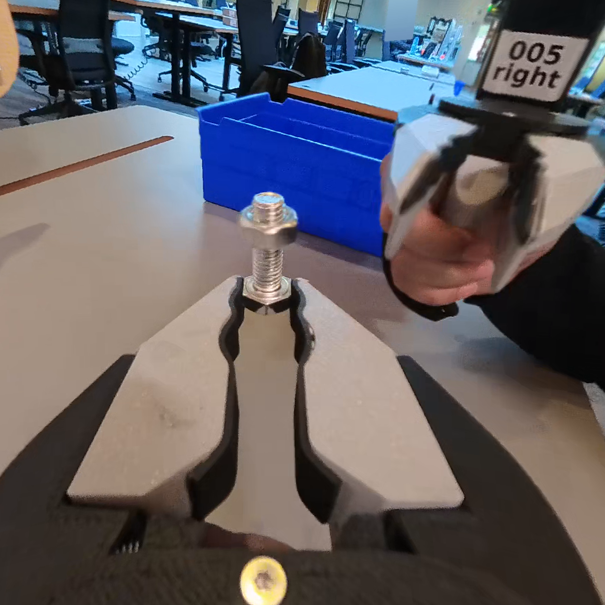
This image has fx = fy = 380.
(1) Which is closer: the shiny silver metal bolt at (267, 266), the blue plastic bin at (280, 157)?
Solution: the shiny silver metal bolt
(2) How far back from the lens is the spot at (540, 304) in cm?
Solution: 31.7 cm
(3) Judge whether the spot at (503, 396) lies more than 10 cm away from the camera. Reply YES or NO.
Solution: YES
(4) Work out how far the spot at (40, 28) is from the camera's viewpoint. Use cm.
Solution: 239.7 cm
